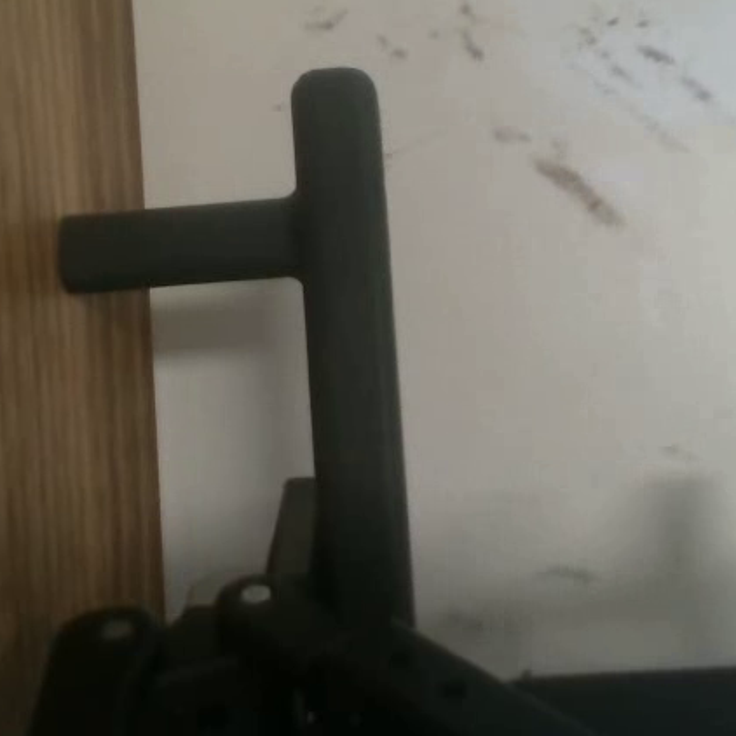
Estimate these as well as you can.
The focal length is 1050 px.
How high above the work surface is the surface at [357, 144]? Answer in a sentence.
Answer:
It's 0.072 metres up.
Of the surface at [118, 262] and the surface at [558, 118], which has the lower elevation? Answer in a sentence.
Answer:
The surface at [558, 118] is lower.
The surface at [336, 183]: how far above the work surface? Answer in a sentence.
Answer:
It's 0.074 metres up.
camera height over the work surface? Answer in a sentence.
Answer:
The camera is at 0.238 metres.
